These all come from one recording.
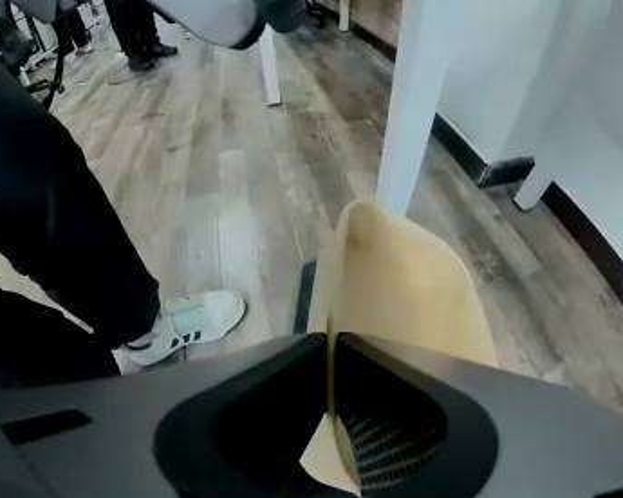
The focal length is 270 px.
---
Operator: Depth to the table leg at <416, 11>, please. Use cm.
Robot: 22.5
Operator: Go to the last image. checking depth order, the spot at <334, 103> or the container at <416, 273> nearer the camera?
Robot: container at <416, 273>
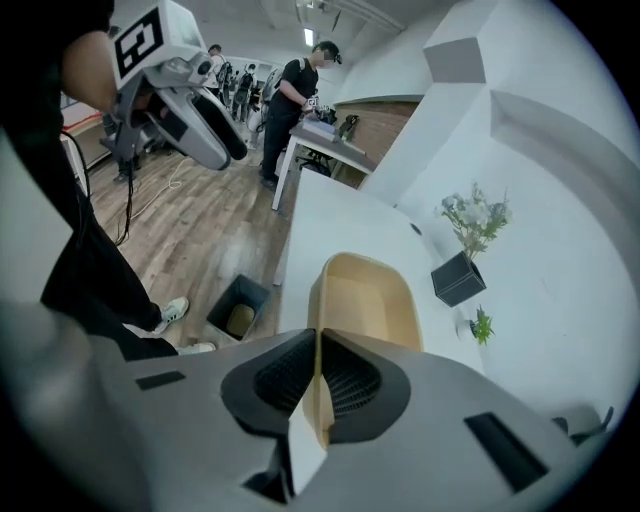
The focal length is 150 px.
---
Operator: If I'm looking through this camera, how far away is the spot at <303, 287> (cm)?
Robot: 21.7
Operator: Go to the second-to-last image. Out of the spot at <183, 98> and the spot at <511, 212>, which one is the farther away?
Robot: spot at <183, 98>
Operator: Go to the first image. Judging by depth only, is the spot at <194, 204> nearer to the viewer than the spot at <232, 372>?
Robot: No
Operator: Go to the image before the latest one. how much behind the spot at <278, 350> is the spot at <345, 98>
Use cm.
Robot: 98.2
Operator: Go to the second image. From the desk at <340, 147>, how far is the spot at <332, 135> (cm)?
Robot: 13.6
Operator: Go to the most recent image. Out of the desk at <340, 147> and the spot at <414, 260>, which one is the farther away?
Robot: desk at <340, 147>
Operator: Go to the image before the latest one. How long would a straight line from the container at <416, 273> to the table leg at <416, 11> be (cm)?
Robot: 29.3
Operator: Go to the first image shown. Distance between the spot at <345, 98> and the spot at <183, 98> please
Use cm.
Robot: 80.2
